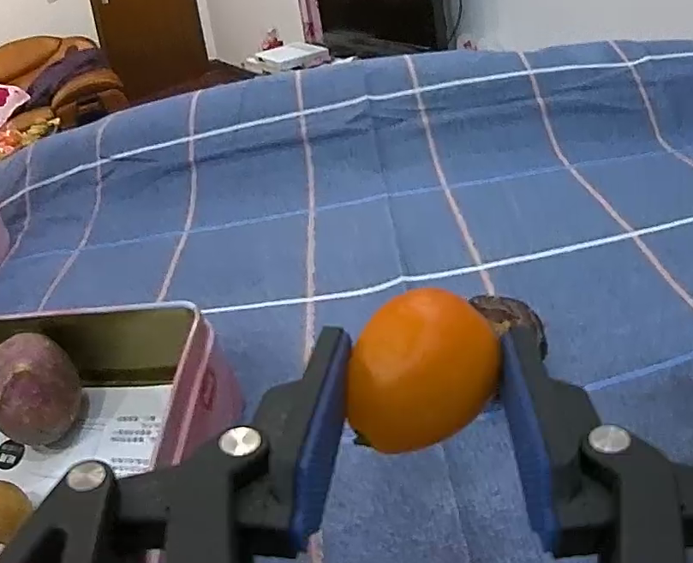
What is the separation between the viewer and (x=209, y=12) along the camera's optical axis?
382.4 cm

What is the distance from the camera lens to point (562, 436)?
0.260ft

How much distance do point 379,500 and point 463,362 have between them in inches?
3.35

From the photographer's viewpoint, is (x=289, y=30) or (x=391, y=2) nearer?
(x=391, y=2)

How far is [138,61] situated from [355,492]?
4.334 meters

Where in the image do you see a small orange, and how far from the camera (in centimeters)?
(423,369), 10.7 centimeters

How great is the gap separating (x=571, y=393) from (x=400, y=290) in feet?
0.557

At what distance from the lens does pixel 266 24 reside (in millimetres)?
2908

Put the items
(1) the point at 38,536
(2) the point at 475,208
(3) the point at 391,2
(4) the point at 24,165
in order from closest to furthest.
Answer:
(1) the point at 38,536
(2) the point at 475,208
(4) the point at 24,165
(3) the point at 391,2

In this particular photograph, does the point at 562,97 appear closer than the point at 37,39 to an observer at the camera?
Yes

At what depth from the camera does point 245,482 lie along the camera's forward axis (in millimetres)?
78

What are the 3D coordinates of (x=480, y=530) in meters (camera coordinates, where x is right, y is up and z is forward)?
(0.040, -0.082, 0.152)

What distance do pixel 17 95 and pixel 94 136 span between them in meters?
3.103

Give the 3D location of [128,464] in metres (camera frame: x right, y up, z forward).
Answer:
(-0.092, -0.078, 0.196)

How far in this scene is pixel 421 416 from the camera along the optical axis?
107 millimetres

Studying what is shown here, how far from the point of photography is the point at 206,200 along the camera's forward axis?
0.364 m

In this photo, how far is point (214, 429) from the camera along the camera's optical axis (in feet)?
0.600

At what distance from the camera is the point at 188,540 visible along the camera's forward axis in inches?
2.45
